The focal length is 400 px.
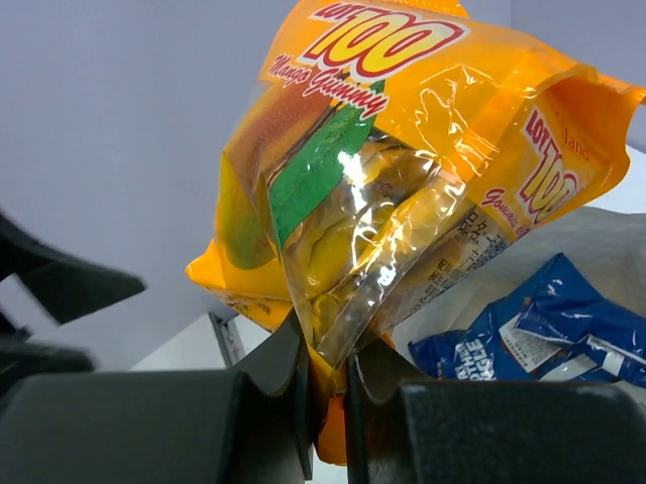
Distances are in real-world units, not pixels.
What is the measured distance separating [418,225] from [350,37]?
0.07 metres

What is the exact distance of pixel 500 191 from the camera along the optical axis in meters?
0.10

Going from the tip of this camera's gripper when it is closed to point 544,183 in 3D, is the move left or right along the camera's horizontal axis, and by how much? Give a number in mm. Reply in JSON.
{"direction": "right", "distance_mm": 58}

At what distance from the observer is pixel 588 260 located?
1.304 ft

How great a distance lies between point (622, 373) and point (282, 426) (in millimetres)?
398

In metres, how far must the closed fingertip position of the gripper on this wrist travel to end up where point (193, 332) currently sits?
0.68

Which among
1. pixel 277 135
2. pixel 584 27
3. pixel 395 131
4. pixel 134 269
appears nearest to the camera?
pixel 395 131

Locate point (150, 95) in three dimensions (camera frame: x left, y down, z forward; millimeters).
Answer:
(228, -194, 499)

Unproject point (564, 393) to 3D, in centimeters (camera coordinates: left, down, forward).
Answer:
(-2.0, 1.2, 3.3)

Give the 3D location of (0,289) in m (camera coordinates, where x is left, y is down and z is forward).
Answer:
(0.478, 0.060, 0.567)

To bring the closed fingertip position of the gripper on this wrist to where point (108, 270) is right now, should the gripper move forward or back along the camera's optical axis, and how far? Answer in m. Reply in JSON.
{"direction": "forward", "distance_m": 0.147}

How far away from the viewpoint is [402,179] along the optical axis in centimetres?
9.6

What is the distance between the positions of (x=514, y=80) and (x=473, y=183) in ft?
0.09

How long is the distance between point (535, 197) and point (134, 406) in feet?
0.34

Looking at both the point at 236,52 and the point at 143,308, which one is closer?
the point at 236,52

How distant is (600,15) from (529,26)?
13.2 centimetres

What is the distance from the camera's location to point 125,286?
29.9cm

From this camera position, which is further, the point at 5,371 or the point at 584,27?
the point at 584,27

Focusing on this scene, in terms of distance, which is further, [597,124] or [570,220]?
[570,220]

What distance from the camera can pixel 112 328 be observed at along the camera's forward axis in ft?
2.30

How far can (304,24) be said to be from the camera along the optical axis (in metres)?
0.14

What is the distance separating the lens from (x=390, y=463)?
38 millimetres

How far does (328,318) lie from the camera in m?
0.10

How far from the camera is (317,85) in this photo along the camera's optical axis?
0.386 ft

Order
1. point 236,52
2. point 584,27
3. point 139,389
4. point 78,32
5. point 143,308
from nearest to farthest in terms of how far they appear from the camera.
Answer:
point 139,389 < point 78,32 < point 236,52 < point 584,27 < point 143,308

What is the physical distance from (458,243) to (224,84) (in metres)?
0.51

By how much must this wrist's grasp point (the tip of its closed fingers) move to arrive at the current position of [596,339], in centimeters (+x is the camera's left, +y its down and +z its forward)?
(-23.7, 6.3, 20.0)
